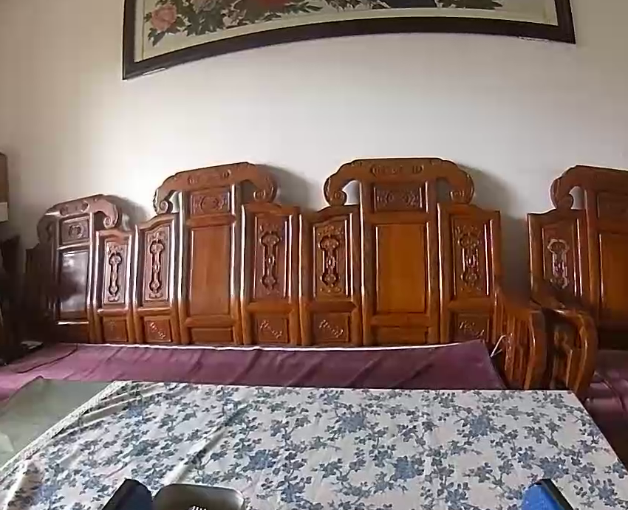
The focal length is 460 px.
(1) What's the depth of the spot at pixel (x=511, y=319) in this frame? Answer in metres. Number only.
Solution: 1.17
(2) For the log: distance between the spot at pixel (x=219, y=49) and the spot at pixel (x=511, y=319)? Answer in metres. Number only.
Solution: 1.47
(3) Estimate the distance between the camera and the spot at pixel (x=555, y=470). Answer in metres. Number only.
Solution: 0.56
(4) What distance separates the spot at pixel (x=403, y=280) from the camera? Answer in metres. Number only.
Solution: 1.54
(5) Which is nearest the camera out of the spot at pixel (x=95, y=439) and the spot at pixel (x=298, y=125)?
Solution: spot at pixel (x=95, y=439)
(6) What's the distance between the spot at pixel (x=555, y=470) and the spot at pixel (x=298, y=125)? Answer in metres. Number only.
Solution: 1.44
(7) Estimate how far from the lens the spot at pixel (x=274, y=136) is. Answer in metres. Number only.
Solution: 1.70
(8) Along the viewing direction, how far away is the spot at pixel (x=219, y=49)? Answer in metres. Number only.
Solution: 1.69
